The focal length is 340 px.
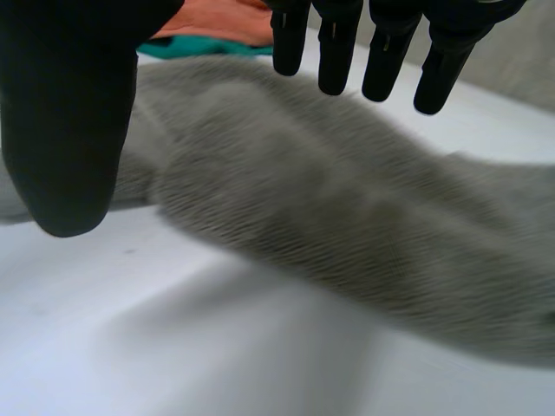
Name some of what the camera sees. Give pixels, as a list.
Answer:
- grey towel [347,225]

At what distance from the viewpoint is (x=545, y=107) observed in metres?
0.560

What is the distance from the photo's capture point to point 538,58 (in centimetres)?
54.9

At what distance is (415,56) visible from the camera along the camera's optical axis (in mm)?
682

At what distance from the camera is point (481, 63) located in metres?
0.606

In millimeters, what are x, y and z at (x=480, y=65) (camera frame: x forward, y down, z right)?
(608, -251, 371)

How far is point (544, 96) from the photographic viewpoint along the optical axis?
559mm

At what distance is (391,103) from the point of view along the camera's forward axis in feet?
1.532

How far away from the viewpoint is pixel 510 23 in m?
0.558

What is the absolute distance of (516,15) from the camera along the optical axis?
1.803 ft
